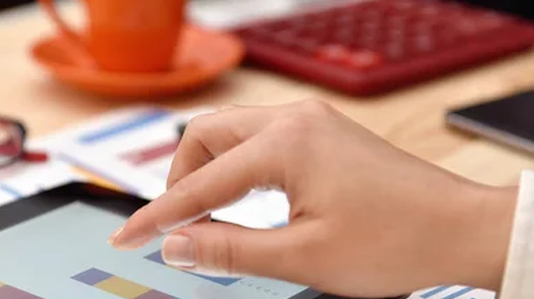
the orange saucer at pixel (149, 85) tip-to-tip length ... 12 centimetres
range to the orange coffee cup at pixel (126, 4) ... 85 centimetres
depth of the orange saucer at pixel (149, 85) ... 85 centimetres
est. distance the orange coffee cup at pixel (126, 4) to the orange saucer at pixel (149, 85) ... 5 centimetres
